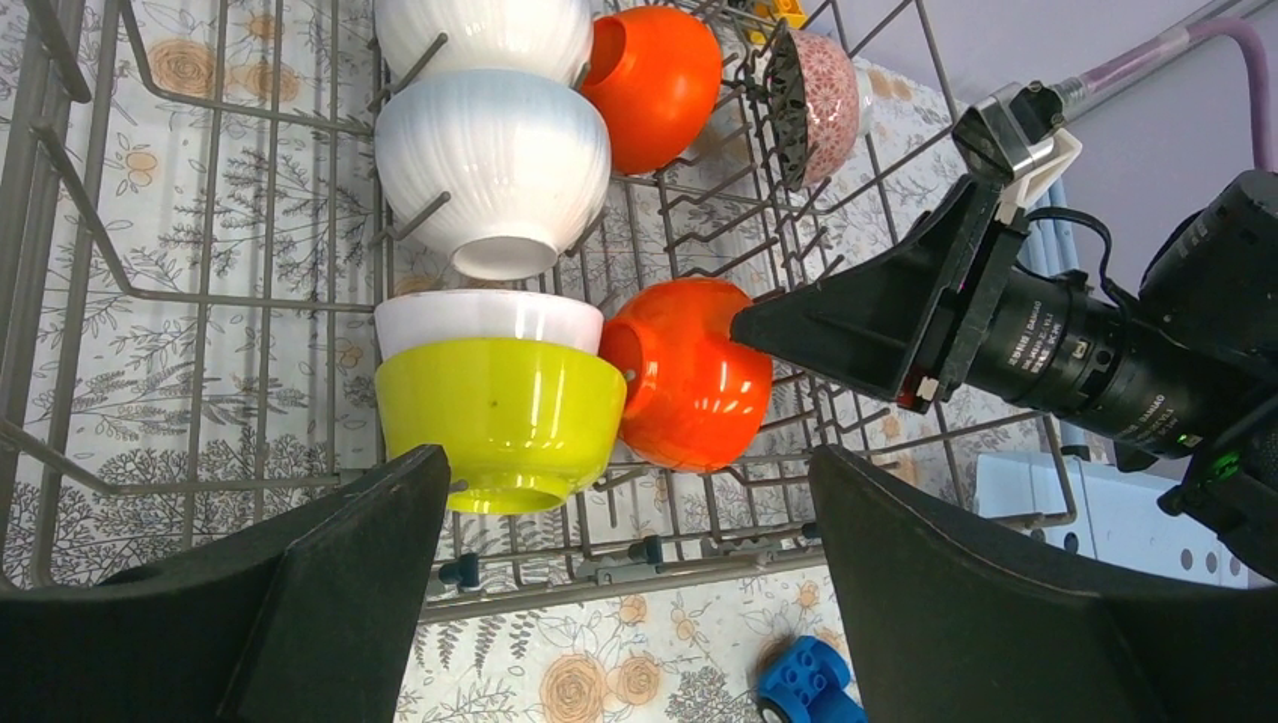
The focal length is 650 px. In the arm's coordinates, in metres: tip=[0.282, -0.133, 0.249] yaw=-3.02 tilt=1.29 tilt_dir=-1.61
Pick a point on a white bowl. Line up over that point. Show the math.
White bowl: at (490, 134)
Where the gripper would land: (420, 545)
Error right in the picture ≈ -0.019 m (measured parallel to the ground, though from here the point appears right of the landing spot)
Error up in the picture ≈ 0.157 m
Picture right, in the arm's axes = (cos(yaw), sin(yaw)) = (cos(-3.02), sin(-3.02)) = (-0.993, -0.121)
Picture up, in the arm's axes = (-sin(yaw), cos(yaw)) = (0.121, -0.993)
Move = error right × picture right + error up × picture up = -0.019 × (-0.993, -0.121) + 0.157 × (0.121, -0.993) = (0.038, -0.154) m
New position = tip + move = (0.282, -0.133) + (0.038, -0.154) = (0.320, -0.287) m
Distance to move = √(0.038² + (-0.154)²) = 0.159 m
Already lined up (within 0.02 m)? 0.159 ≥ 0.02, so no
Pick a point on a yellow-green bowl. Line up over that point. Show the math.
Yellow-green bowl: at (508, 399)
Where the gripper would land: (420, 545)
Error right in the picture ≈ 0.000 m
Error up in the picture ≈ 0.042 m
Picture right, in the arm's axes = (cos(yaw), sin(yaw)) = (cos(-3.02), sin(-3.02)) = (-0.993, -0.121)
Picture up, in the arm's axes = (-sin(yaw), cos(yaw)) = (0.121, -0.993)
Move = error right × picture right + error up × picture up = 0.000 × (-0.993, -0.121) + 0.042 × (0.121, -0.993) = (0.005, -0.042) m
New position = tip + move = (0.282, -0.133) + (0.005, -0.042) = (0.287, -0.175) m
Distance to move = √(0.005² + (-0.042)²) = 0.042 m
Already lined up (within 0.02 m)? 0.042 ≥ 0.02, so no
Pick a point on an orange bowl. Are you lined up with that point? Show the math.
Orange bowl: at (650, 86)
Where the gripper would land: (420, 545)
Error right in the picture ≈ 0.079 m
Error up in the picture ≈ 0.262 m
Picture right, in the arm's axes = (cos(yaw), sin(yaw)) = (cos(-3.02), sin(-3.02)) = (-0.993, -0.121)
Picture up, in the arm's axes = (-sin(yaw), cos(yaw)) = (0.121, -0.993)
Move = error right × picture right + error up × picture up = 0.079 × (-0.993, -0.121) + 0.262 × (0.121, -0.993) = (-0.047, -0.270) m
New position = tip + move = (0.282, -0.133) + (-0.047, -0.270) = (0.235, -0.403) m
Distance to move = √((-0.047)² + (-0.270)²) = 0.274 m
Lined up (within 0.02 m)? 0.274 ≥ 0.02, so no
